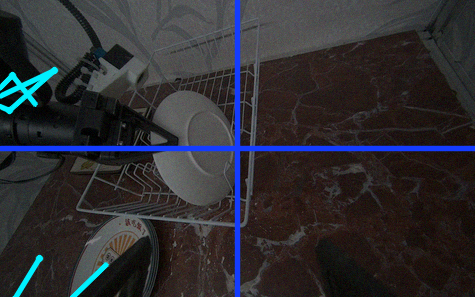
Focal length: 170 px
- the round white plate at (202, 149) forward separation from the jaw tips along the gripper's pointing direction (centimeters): 19.1
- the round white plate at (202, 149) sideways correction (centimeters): 4.5 left
